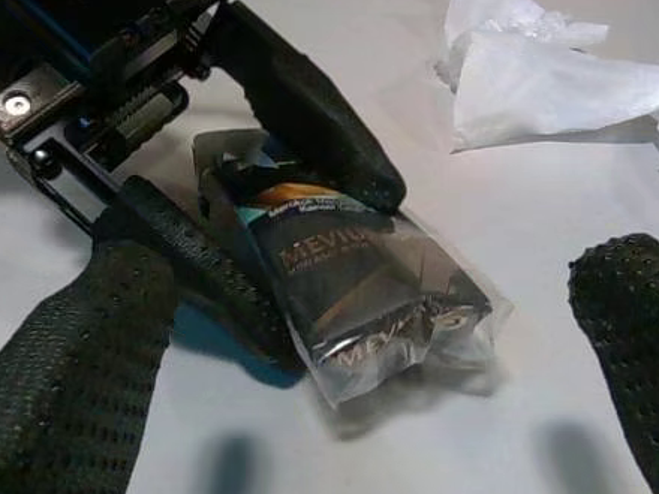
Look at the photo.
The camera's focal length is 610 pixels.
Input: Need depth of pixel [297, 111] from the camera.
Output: Approx. 16.7 centimeters
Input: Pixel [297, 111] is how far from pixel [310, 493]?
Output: Approx. 9.7 centimeters
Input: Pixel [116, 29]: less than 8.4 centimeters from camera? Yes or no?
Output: No
